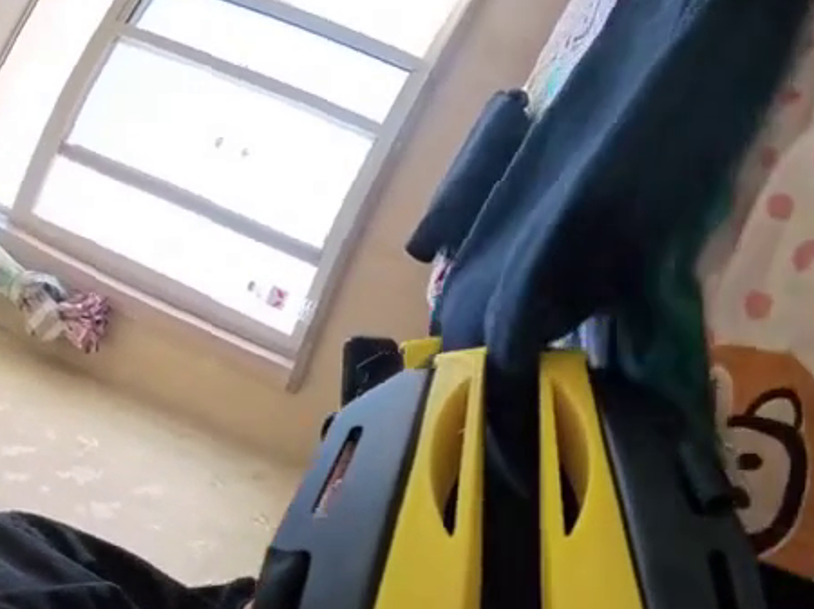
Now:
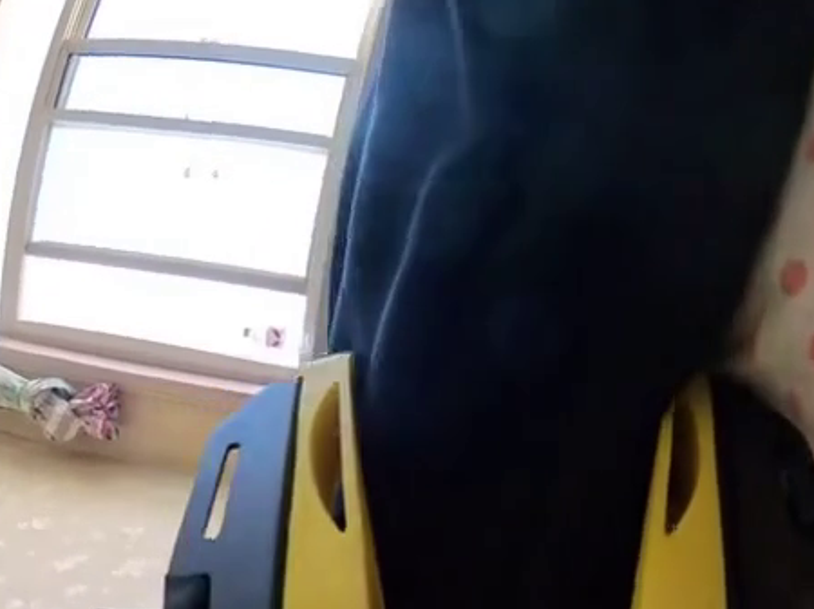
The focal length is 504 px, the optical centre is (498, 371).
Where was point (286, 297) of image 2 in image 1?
[297, 263]
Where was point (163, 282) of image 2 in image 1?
[182, 218]
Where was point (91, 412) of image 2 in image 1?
[77, 319]
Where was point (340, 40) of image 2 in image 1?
[412, 38]
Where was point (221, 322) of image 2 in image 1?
[228, 270]
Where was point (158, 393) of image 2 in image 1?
[148, 321]
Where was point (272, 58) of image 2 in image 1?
[344, 36]
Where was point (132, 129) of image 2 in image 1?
[195, 65]
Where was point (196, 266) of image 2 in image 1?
[218, 211]
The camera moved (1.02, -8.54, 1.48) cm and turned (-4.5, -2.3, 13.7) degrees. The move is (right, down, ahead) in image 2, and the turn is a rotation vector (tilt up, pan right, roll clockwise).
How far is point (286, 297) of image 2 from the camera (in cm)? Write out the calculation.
Match in image 1: (297, 263)
Lens distortion: too large to triangulate
Depth ≈ 172.9 cm
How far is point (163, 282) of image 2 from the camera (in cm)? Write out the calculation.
Match in image 1: (182, 218)
Lens distortion: too large to triangulate
Depth ≈ 164.7 cm
